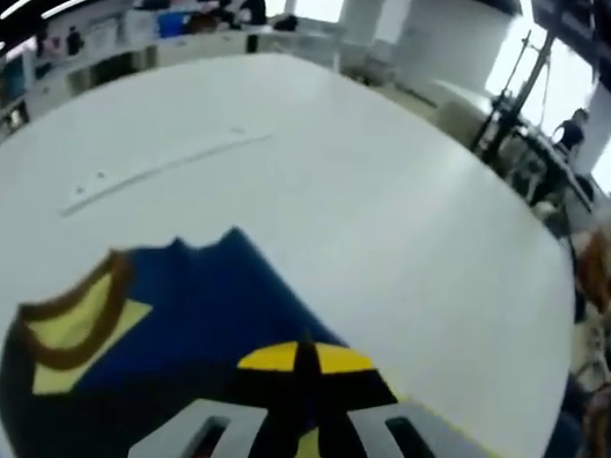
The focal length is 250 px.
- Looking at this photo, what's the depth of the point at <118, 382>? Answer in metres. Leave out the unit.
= 0.101
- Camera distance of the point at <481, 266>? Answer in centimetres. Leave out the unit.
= 23.6
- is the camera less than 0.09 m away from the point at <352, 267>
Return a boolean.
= False
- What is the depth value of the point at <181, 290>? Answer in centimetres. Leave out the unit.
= 15.4
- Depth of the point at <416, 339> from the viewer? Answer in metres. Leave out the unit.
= 0.169
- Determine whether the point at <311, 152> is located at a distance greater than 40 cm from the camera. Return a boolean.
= False
